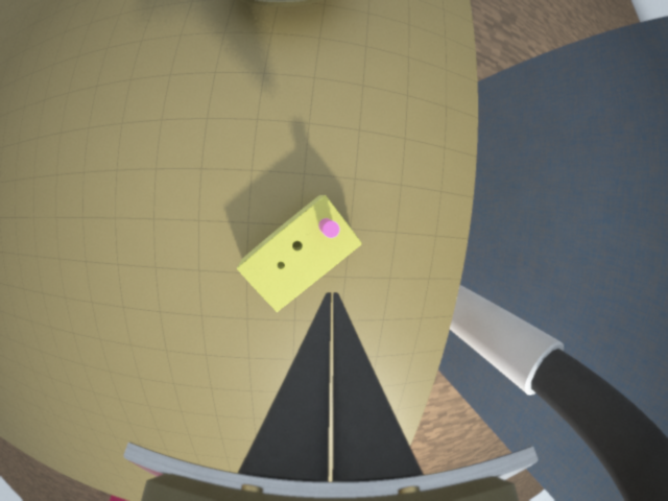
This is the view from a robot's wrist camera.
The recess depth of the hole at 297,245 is 1.1 cm.
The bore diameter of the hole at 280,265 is 0.5 cm.
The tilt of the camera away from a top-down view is 16 degrees.
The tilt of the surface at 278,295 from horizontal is 0 degrees.
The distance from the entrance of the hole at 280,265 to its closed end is 0.6 cm.
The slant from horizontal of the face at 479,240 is 90 degrees.
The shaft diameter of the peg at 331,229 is 1.0 cm.
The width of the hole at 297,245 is 0.7 cm.
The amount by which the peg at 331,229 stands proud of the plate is 1.9 cm.
